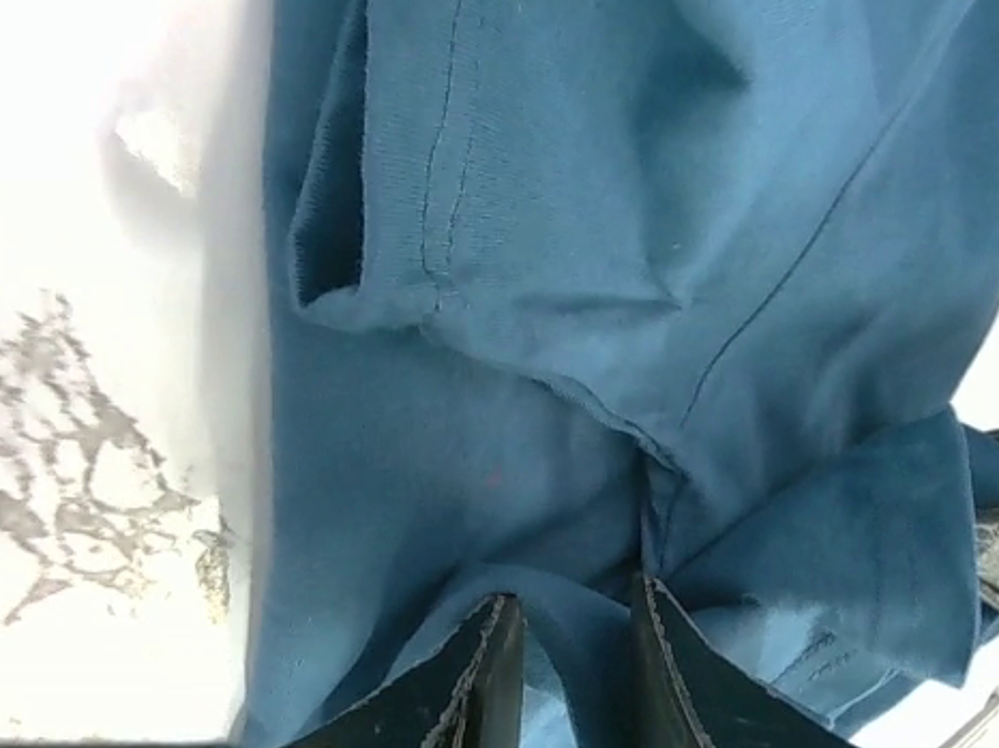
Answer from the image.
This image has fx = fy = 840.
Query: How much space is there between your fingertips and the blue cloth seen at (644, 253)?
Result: 2.5 inches
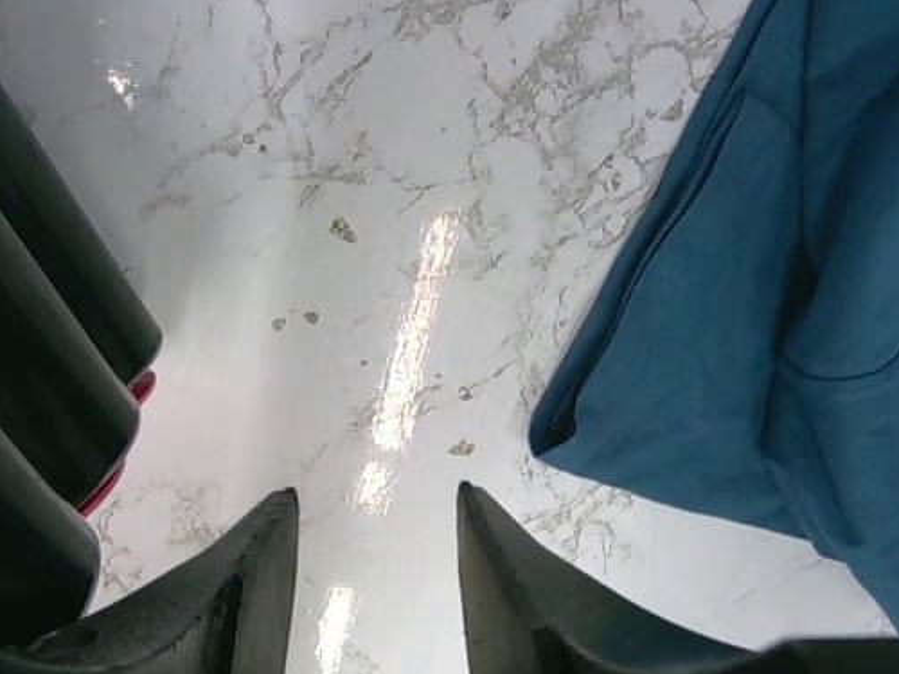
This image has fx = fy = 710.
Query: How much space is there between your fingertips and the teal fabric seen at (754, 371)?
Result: 8.9 inches
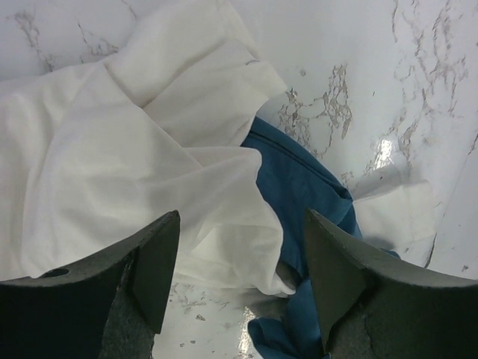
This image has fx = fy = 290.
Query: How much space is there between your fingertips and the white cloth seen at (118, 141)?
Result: 3.0 inches
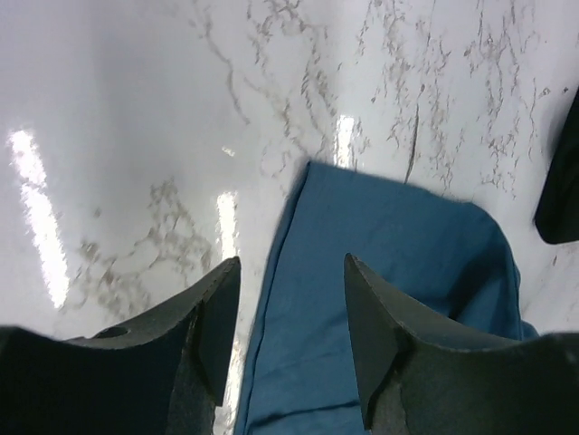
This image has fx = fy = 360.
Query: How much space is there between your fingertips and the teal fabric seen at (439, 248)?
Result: 6.9 inches
